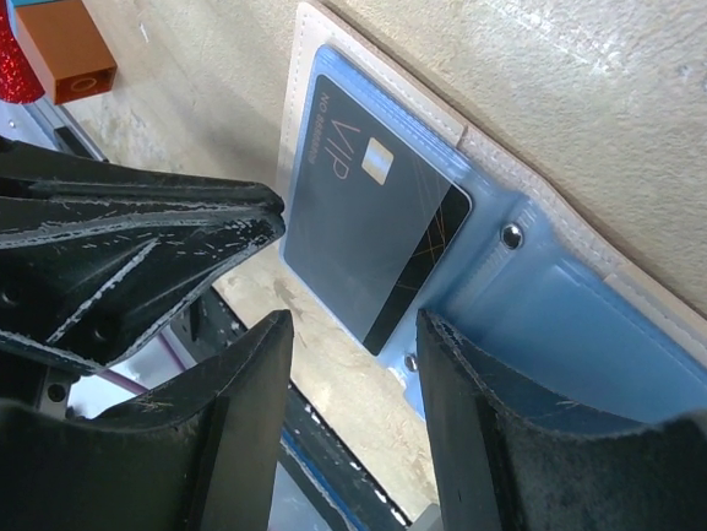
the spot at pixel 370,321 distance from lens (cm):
16.5
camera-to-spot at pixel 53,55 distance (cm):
23.6
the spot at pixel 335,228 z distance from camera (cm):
15.3
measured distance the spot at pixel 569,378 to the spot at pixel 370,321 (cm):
6.9
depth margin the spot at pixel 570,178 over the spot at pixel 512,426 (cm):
3.8
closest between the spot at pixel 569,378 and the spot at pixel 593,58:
spot at pixel 593,58
